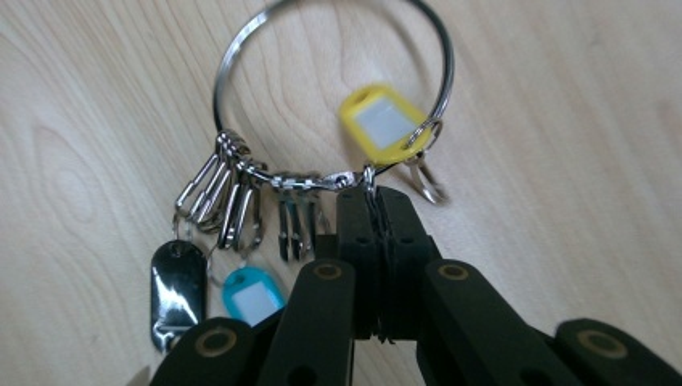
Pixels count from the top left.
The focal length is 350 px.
Query: To help a person at the camera spot the yellow tag seen at column 382, row 118, should I tell them it's right or left of the blue tag seen at column 251, row 296?
Result: Right.
Query: If the image were rotated 90 degrees clockwise, would the yellow tag seen at column 382, row 118 be below or above the blue tag seen at column 251, row 296?
Result: Below.
